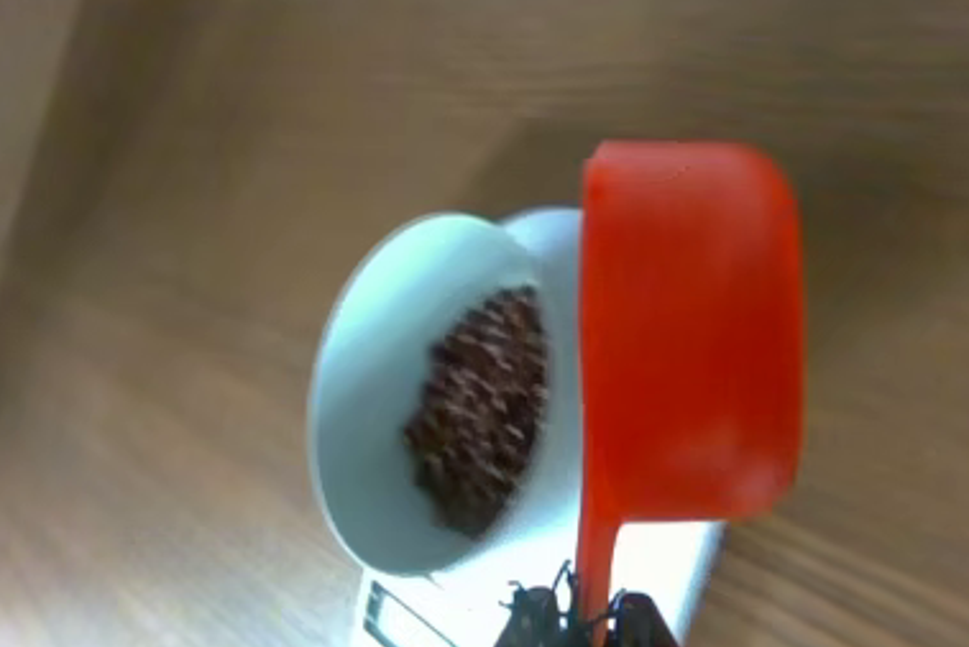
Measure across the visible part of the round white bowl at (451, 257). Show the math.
Real span ≈ 11.9 cm
Edges: (434, 215), (450, 565)
Span in the image = sqrt((450 - 434)^2 + (565 - 215)^2) = 350 px
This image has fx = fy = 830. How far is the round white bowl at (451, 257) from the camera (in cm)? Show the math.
Distance = focal length * real span / span in the image = 830 * 11.9 / 350 = 28.2 cm
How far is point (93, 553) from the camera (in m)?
0.59
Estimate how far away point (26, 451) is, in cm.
71.6
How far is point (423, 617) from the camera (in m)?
0.34
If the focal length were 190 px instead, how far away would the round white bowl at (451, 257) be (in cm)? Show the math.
Distance = focal length * real span / span in the image = 190 * 11.9 / 350 = 6.5 cm
